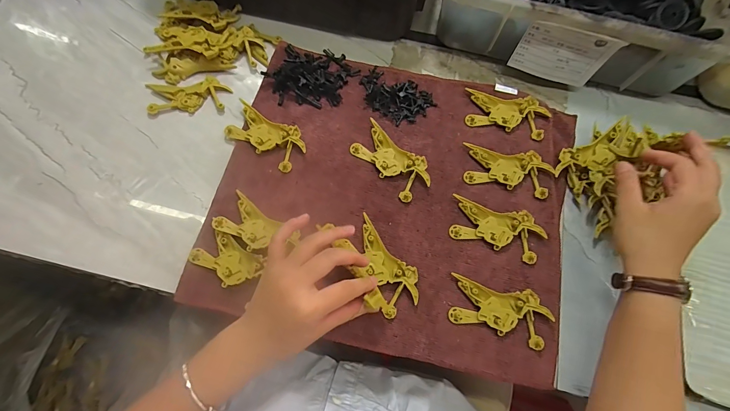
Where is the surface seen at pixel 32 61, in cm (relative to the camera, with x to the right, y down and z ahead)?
(-42.7, -18.4, 42.4)

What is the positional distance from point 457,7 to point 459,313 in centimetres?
35.9

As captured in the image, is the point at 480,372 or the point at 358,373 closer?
the point at 480,372

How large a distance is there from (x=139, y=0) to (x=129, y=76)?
12.8 centimetres

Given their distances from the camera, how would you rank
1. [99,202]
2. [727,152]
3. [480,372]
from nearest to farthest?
[480,372] → [99,202] → [727,152]

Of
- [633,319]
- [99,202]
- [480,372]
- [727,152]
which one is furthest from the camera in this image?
[727,152]

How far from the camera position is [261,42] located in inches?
17.25

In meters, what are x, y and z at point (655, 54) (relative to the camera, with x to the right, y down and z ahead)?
(0.333, -0.173, 0.378)

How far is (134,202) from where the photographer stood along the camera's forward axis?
0.372 m

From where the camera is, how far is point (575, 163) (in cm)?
39.0

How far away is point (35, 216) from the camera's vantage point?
0.369 m

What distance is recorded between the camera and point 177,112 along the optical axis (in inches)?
16.22

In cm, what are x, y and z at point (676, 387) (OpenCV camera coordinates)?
(24.7, 14.4, 26.2)

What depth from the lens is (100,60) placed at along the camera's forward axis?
0.430m

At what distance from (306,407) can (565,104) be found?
0.466 m

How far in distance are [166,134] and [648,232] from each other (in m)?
0.517

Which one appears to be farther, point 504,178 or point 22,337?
point 22,337

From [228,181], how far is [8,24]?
1.280 feet

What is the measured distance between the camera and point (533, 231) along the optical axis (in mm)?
370

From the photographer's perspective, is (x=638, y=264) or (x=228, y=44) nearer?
(x=638, y=264)

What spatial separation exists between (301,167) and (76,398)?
0.718 meters

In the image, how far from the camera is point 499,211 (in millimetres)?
380

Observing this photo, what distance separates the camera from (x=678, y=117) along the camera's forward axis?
0.416m
